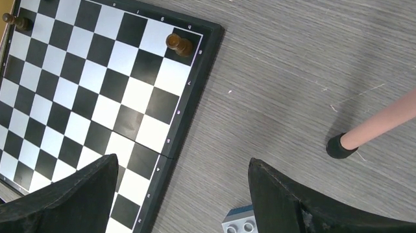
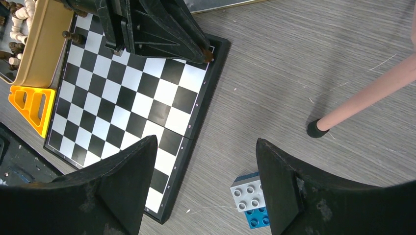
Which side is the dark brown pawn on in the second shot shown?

left

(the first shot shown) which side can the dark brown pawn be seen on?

left

